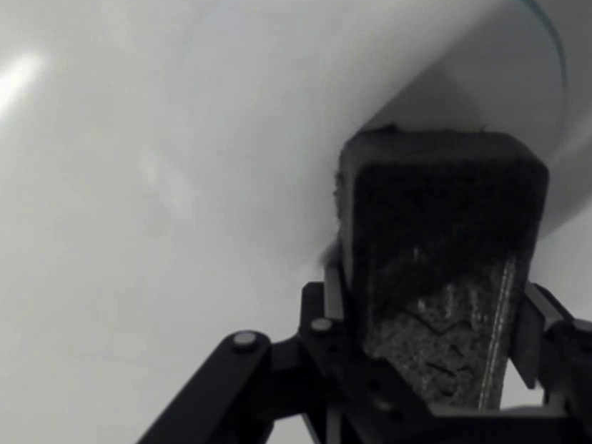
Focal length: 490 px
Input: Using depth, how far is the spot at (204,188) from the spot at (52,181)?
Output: about 4.2 centimetres
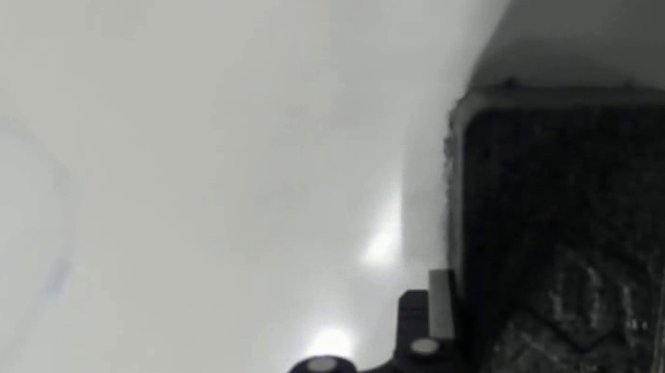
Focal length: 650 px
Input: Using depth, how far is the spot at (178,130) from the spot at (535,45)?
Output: about 9.1 centimetres
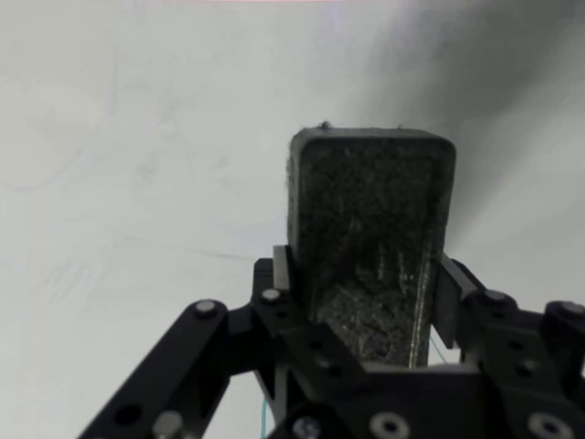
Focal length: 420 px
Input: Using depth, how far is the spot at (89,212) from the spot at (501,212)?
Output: about 25.5 centimetres
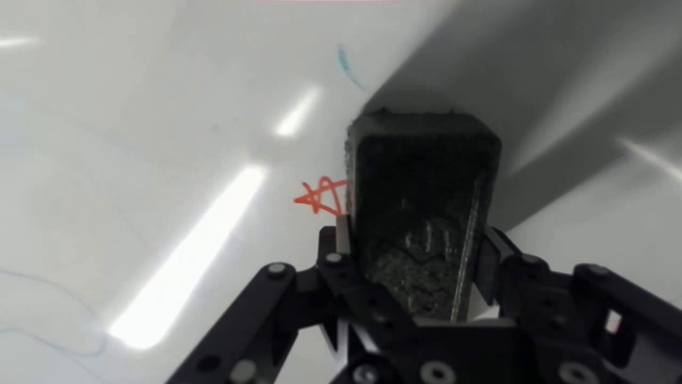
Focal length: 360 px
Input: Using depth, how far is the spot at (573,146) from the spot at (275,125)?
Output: about 12.5 centimetres
